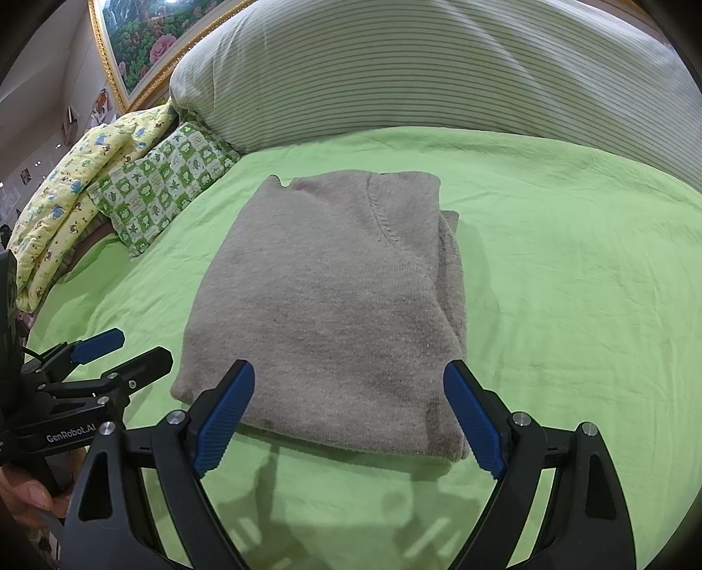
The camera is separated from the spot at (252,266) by two hundred one millimetres.
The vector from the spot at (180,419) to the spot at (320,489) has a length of one hundred ten millimetres.
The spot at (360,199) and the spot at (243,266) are one hundred twenty millimetres apart.
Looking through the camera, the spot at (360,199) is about two hundred forty millimetres away.
